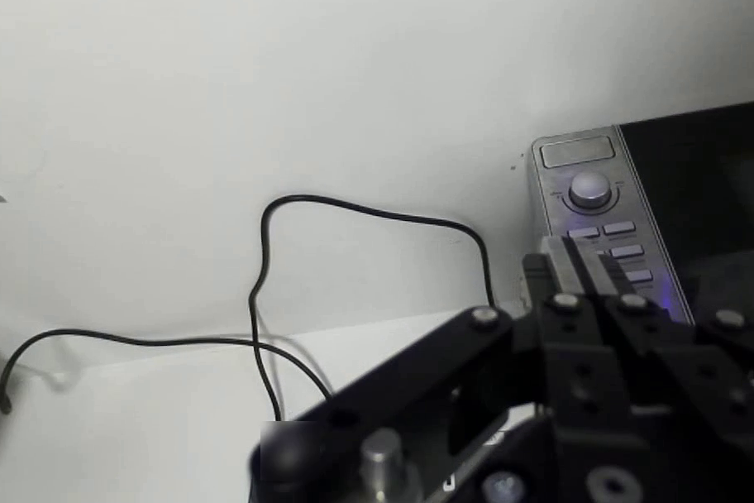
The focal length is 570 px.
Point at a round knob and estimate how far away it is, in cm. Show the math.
Location: (591, 188)
Endpoints: (570, 190), (611, 190)
Span in pixels = 611 - 570 = 41 px
Actual span: about 3.1 cm
Depth = focal length * actual span / span in pixels = 570 * 3.1 / 41 = 43.1 cm
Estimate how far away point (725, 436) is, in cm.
8.0
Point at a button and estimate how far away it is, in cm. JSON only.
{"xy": [639, 250], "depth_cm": 40.9}
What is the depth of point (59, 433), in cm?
75.9
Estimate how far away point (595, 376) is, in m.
0.094
